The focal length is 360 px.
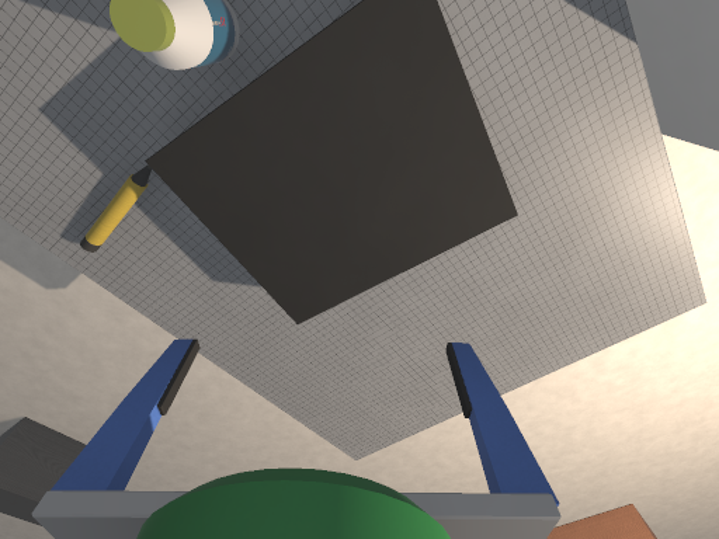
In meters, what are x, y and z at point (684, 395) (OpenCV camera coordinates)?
(1.550, 0.599, 1.699)

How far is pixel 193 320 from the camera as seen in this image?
0.476 m

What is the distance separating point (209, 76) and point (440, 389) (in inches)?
20.28

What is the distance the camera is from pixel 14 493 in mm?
1468

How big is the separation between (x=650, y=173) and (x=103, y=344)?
1.717 m

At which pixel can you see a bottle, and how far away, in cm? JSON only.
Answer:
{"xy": [177, 30], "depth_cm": 21.8}

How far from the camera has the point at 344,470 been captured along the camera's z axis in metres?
1.967

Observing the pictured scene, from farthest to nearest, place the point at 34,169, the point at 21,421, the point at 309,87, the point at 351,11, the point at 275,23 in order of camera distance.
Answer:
the point at 21,421
the point at 34,169
the point at 275,23
the point at 309,87
the point at 351,11

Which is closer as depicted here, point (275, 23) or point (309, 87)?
point (309, 87)

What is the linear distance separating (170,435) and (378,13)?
6.630 feet

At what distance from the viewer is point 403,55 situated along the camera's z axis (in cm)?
26.3

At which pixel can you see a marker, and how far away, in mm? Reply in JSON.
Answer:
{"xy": [115, 209], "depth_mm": 369}

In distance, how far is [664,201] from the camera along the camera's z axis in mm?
404

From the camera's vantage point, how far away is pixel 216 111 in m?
0.280

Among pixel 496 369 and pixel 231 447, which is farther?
pixel 231 447

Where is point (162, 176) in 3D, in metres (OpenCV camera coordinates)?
(-0.169, -0.080, 0.306)

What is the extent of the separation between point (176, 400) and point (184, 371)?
1.738m

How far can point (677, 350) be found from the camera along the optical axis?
1.528 m

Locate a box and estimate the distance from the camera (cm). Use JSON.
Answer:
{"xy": [344, 159], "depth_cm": 30.3}

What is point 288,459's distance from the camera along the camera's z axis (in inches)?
74.35
